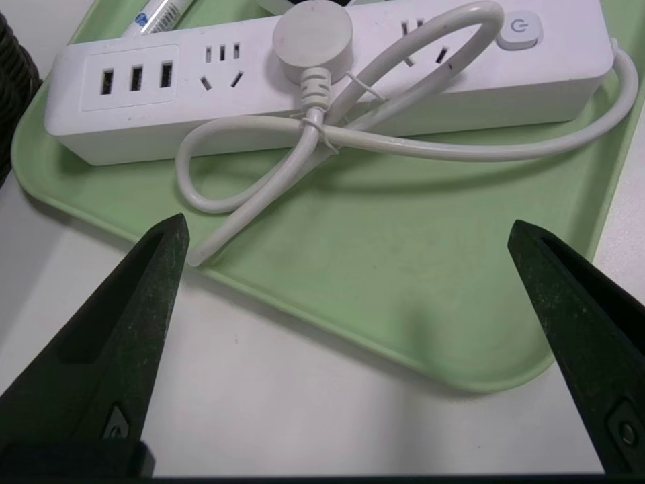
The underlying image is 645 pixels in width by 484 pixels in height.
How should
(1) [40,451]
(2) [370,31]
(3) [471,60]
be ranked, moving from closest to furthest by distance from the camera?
(1) [40,451] < (3) [471,60] < (2) [370,31]

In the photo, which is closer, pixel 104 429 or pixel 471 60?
pixel 104 429

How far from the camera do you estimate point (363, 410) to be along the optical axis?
0.557 ft

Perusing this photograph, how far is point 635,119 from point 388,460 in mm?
166

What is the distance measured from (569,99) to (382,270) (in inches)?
3.94

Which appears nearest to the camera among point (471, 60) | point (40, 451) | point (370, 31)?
point (40, 451)

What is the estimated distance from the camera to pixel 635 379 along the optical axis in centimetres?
7.4

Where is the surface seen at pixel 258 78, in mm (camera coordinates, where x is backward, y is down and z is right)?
(-177, -67, -26)

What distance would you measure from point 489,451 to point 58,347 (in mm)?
150

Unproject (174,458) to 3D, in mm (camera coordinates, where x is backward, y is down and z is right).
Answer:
(-175, 89, -61)

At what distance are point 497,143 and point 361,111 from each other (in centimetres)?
6.4

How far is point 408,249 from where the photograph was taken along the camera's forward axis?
18.1 centimetres

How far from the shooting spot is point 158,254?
10.2 centimetres

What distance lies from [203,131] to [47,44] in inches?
5.71

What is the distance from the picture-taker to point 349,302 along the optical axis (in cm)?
17.8

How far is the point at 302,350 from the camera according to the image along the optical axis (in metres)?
0.179

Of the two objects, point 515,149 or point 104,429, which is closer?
point 104,429

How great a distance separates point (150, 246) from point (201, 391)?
0.318ft

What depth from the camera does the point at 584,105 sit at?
6.94 inches

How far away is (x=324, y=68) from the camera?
0.524ft

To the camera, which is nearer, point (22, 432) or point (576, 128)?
point (22, 432)

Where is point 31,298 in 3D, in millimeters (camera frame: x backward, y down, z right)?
(-203, 27, -139)

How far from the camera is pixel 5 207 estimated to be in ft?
0.718
